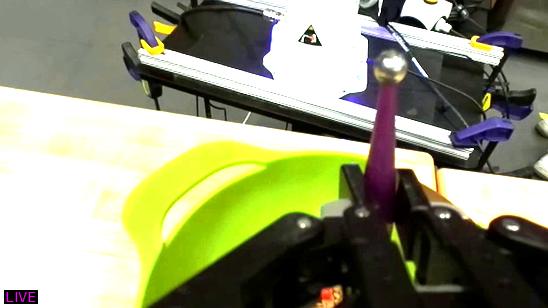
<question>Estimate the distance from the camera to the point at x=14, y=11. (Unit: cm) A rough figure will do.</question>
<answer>Roughly 230 cm</answer>
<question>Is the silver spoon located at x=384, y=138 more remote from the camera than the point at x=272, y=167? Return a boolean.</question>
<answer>False</answer>
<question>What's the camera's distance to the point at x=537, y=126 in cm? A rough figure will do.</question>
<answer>Roughly 182 cm</answer>
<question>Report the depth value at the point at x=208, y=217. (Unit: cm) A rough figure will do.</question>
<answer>Roughly 24 cm</answer>
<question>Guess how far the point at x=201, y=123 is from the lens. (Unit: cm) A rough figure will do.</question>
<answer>Roughly 39 cm</answer>
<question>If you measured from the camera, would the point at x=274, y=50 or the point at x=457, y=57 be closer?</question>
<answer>The point at x=274, y=50</answer>
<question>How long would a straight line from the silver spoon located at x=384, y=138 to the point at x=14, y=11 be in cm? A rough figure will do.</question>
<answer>Roughly 268 cm</answer>
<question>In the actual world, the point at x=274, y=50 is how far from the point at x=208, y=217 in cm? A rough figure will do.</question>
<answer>Roughly 49 cm</answer>
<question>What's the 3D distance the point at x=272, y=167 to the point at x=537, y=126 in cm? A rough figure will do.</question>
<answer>Roughly 199 cm</answer>
